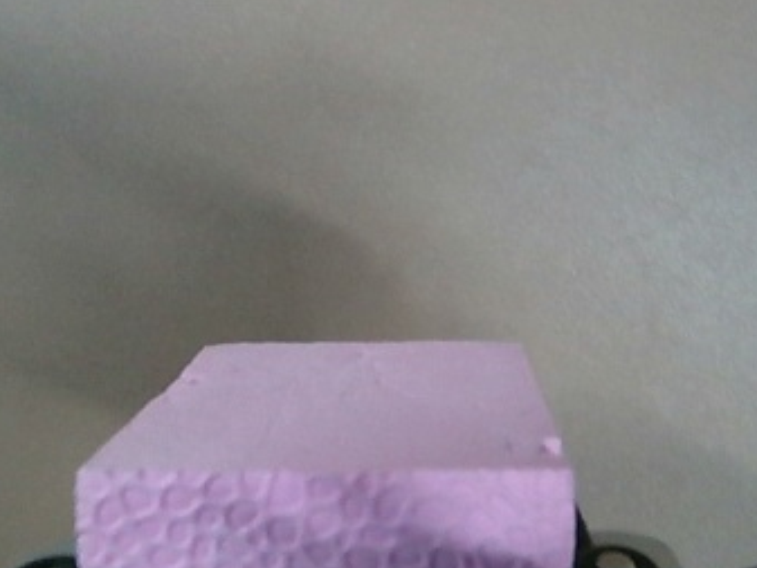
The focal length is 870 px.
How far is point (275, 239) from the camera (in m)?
0.26
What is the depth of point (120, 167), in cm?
26.1
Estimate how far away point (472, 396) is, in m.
0.14
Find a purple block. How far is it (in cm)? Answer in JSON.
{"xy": [344, 517], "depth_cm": 10.3}
